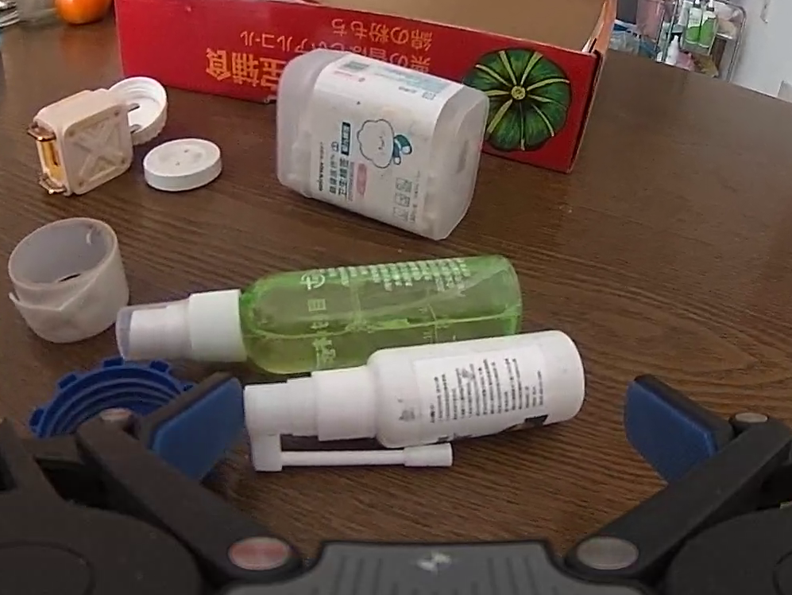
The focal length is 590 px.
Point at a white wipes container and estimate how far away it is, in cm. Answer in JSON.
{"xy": [384, 141], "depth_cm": 23.0}
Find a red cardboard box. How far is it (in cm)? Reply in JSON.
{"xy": [529, 80], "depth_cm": 29.5}
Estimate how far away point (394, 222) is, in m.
0.250
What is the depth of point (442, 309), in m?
0.181
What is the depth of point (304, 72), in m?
0.235
